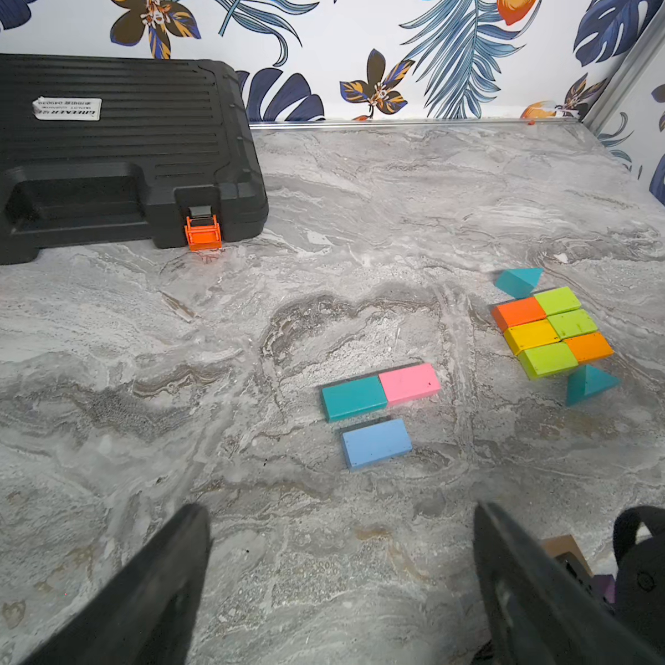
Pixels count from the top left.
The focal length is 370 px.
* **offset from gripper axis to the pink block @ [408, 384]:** Right by 6.6 centimetres / down by 14.1 centimetres.
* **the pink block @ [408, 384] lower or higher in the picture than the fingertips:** Higher.
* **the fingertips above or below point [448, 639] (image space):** Above.
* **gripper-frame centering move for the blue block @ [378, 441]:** Right by 3.2 centimetres / down by 16.2 centimetres.
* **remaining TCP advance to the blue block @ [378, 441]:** 19.2 centimetres.
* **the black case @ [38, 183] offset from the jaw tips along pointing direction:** 32.1 centimetres.
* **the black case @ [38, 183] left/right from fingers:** Left by 30.2 centimetres.
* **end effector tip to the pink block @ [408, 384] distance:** 29.0 centimetres.
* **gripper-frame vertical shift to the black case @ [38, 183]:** Up by 3.0 centimetres.
